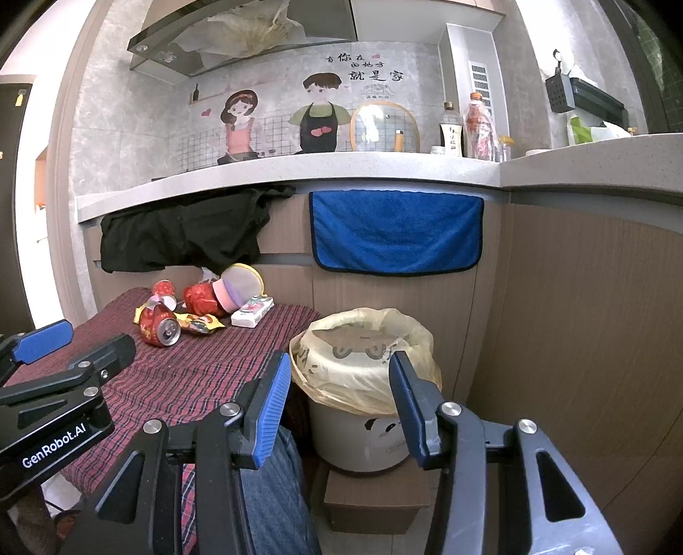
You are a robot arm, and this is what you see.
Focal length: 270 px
**The surface at (488,281) or the trash bin at (362,372), farther from camera?**
Ranking the surface at (488,281) and the trash bin at (362,372) by depth, the farther comes out as the surface at (488,281).

**The blue towel at (395,230) or the surface at (438,463), farther from camera?**
Ranking the blue towel at (395,230) and the surface at (438,463) by depth, the farther comes out as the blue towel at (395,230).

**The surface at (468,323) or the surface at (317,115), farther from camera?**
Ranking the surface at (468,323) and the surface at (317,115) by depth, the farther comes out as the surface at (317,115).

**If I'm looking through this camera, how far away is the surface at (413,237)?**
The depth of the surface at (413,237) is 21.0in.

**distance from the surface at (438,463) to the trash bin at (362,372)?**
Between the surface at (438,463) and the trash bin at (362,372), the distance is 12.8in.

